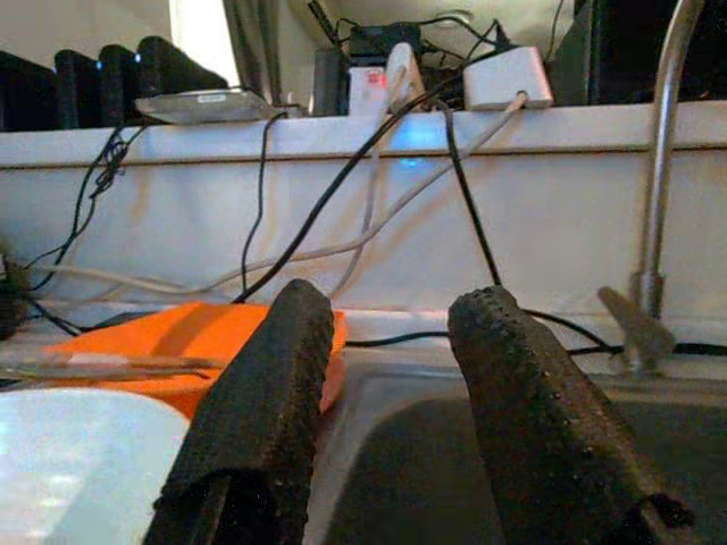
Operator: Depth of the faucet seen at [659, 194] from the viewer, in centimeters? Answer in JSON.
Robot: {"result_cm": 38.3}
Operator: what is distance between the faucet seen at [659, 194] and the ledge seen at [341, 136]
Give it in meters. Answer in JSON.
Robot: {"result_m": 0.292}
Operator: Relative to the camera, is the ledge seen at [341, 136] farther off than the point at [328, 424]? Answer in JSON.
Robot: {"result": true}
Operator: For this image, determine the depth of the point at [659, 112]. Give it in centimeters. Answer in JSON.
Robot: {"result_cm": 37.2}
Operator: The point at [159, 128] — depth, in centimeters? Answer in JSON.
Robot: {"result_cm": 49.2}
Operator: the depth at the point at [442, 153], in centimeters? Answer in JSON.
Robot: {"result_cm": 45.2}
